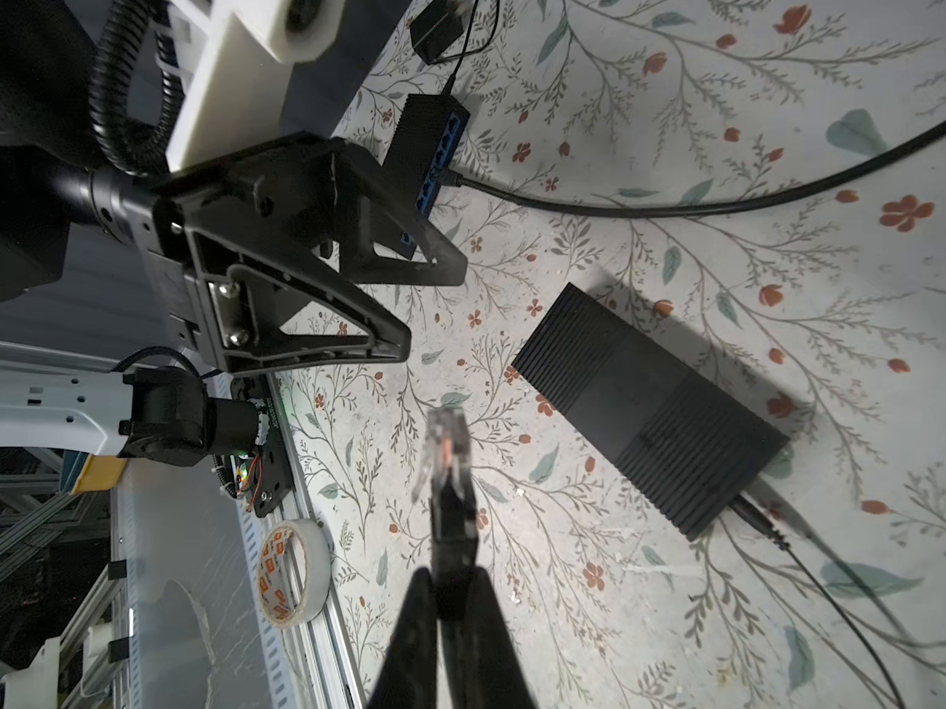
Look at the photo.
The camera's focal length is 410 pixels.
[request] 0.029 m: is the flat ribbed black box seen at (649, 411) wider than that?
[reply] Yes
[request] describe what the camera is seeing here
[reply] A robot gripper hangs over a table with a floral-patterned cover, with black electronic boxes, cables, a roll of tape and another robot arm's white and black parts around it.
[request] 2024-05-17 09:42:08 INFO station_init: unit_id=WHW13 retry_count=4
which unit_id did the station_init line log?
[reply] WHW13
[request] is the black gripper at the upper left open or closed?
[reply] Open, holding nothing
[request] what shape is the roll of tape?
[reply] It's a round ring with a hole through the middle.
